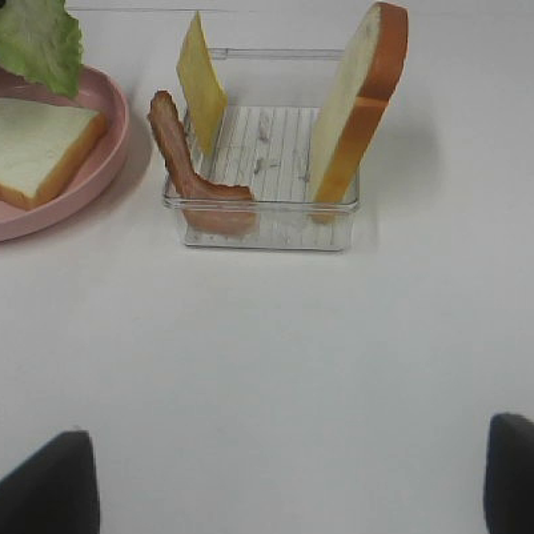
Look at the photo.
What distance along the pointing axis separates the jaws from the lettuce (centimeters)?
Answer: 40.8 cm
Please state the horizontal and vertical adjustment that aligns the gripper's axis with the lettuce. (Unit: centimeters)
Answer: 16.5 cm left, then 7.4 cm up
